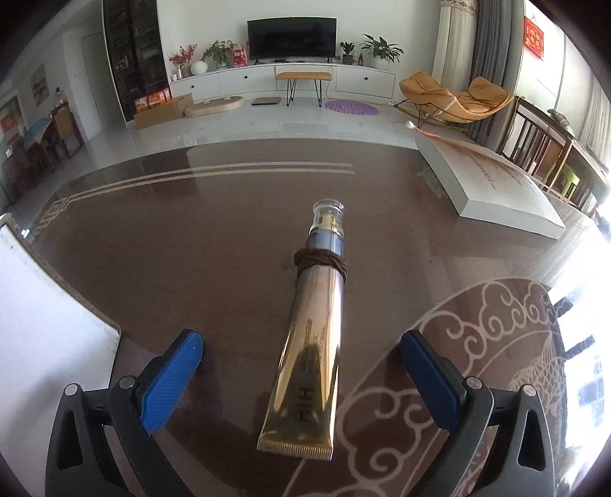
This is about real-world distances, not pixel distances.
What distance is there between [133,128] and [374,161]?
318.4 cm

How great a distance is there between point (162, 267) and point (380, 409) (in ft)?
0.480

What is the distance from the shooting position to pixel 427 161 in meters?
0.212

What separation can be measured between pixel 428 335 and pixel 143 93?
3274 mm

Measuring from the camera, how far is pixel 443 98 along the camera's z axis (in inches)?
43.21

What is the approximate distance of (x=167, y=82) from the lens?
1.745m

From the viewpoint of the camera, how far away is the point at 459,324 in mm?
108

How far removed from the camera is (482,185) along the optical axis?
0.509ft

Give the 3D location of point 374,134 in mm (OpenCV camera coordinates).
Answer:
(553, -951, 1475)

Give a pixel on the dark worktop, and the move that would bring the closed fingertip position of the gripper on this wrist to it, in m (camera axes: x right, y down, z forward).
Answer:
[190,244], offset (-0.071, -0.047, 0.012)

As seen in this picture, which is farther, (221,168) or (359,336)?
(221,168)

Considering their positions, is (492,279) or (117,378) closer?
(117,378)

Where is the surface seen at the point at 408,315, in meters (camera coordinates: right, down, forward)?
(0.057, 0.027, 0.113)

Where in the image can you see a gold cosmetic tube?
[309,359]

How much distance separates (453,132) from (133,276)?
8.265ft

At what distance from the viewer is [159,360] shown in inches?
2.90

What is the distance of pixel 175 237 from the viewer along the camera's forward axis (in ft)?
0.483

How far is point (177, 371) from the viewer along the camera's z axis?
0.077m

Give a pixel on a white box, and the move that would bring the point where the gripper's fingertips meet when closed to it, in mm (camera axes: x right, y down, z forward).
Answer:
(492, 190), offset (174, -101, 20)

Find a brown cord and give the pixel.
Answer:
(320, 263)
